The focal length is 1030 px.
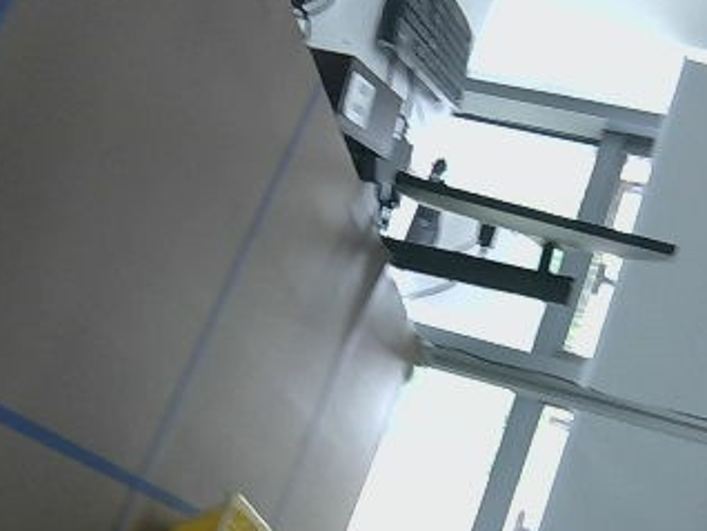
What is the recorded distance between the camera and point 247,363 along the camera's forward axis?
106.7 centimetres

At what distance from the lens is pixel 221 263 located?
961 millimetres

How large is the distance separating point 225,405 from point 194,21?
40.0 centimetres

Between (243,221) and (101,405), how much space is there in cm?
24.3

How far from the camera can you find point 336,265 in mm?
1241

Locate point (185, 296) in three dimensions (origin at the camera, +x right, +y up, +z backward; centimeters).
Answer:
(-14.8, -2.8, -91.1)

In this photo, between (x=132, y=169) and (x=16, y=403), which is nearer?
(x=16, y=403)

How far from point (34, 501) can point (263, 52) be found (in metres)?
0.438

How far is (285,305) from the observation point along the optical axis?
1124 millimetres

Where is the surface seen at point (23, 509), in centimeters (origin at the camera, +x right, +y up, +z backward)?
(-24.5, -18.2, -76.0)

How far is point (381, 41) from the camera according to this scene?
164.4 cm

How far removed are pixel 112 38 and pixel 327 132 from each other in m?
0.414

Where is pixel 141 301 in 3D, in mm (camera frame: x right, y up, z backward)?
(-173, -29, -844)

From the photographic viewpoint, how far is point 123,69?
0.754m

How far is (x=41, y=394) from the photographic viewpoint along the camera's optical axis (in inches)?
29.26

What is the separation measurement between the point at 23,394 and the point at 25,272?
91 millimetres

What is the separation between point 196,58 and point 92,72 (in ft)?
0.442

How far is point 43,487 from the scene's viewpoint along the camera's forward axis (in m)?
0.777

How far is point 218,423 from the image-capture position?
1037mm
